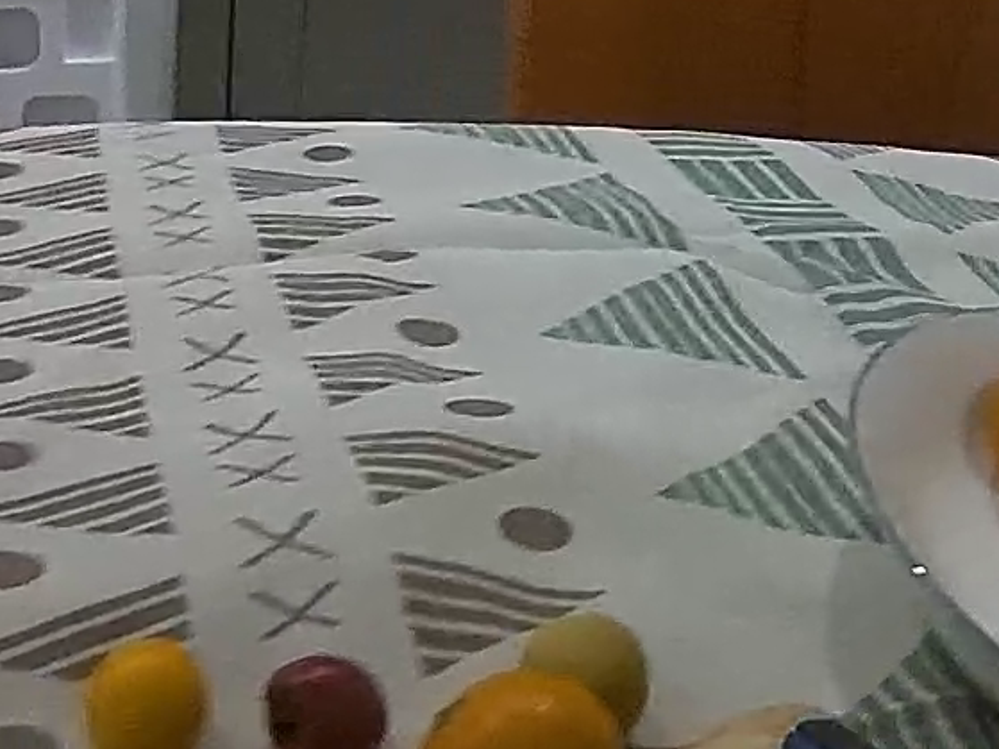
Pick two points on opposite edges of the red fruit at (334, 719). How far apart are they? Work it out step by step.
Physical size ≈ 2.2 cm
Endpoints: (273, 740), (383, 704)
Size in the image = √((383 - 273)² + (740 - 704)²) = 116 px
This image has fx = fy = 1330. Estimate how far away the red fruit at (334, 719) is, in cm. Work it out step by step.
Distance from the camera = focal length · physical size / size in the image = 1330 · 2.2 / 116 = 25.2 cm
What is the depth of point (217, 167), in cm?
48.8
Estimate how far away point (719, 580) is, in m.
0.306
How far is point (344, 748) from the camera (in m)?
0.244
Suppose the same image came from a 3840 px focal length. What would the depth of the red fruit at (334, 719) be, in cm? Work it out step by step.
Distance from the camera = focal length · physical size / size in the image = 3840 · 2.2 / 116 = 72.8 cm
